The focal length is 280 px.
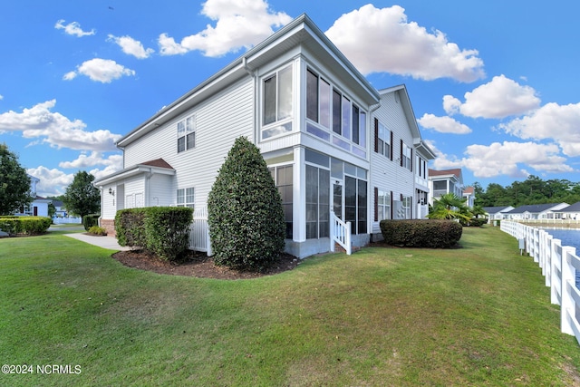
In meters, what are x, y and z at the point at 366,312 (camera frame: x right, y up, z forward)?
(1.17, -1.81, 4.27)

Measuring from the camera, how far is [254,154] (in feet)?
23.6

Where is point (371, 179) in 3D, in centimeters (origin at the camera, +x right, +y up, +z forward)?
(368, 62, 1270)

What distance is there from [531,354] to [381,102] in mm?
12502

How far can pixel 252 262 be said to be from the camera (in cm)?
655

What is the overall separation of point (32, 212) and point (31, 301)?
4516cm

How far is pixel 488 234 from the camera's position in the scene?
18.2 meters

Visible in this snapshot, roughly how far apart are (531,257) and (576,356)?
8002mm

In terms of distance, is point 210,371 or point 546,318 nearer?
point 210,371

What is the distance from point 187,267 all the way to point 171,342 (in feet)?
12.4

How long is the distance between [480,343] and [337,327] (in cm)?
173

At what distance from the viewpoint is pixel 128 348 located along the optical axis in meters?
3.46

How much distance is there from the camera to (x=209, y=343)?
352cm

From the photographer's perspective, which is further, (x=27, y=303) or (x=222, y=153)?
(x=222, y=153)

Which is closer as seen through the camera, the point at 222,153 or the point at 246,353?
the point at 246,353

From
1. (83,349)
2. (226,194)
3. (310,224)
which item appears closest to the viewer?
(83,349)

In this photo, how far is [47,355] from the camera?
3.32 m

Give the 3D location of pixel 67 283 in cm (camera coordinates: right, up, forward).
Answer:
(-445, -179, 559)

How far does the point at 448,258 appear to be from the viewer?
857cm

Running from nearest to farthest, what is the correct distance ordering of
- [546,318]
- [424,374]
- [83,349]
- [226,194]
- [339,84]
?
1. [424,374]
2. [83,349]
3. [546,318]
4. [226,194]
5. [339,84]

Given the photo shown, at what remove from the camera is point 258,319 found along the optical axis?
13.5 ft

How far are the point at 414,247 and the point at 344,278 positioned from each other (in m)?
6.37

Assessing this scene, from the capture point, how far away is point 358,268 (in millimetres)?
6773
